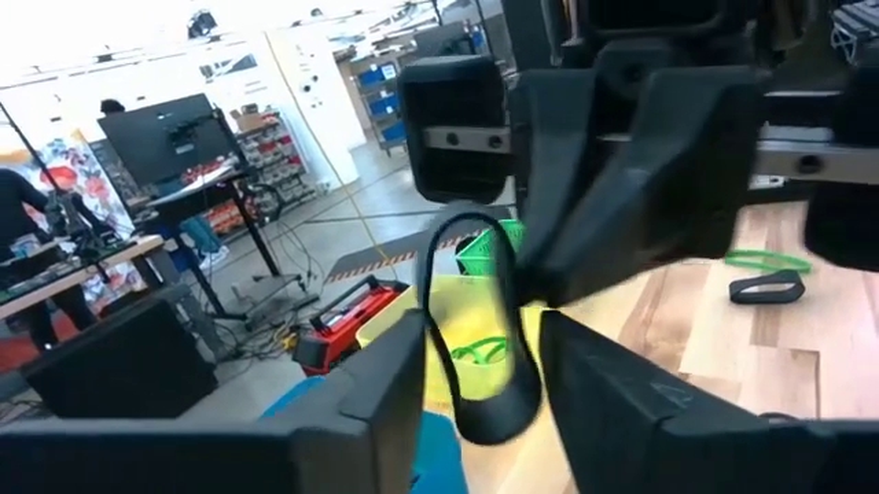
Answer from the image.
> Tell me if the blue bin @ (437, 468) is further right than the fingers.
No
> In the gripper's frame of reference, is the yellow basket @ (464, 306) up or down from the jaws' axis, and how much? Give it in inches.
down 7.0
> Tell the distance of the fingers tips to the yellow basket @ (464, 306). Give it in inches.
15.8
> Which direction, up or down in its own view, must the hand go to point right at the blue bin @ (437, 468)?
down
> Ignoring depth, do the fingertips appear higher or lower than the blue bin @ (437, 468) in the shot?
Higher
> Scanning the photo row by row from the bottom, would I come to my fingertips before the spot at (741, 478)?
No
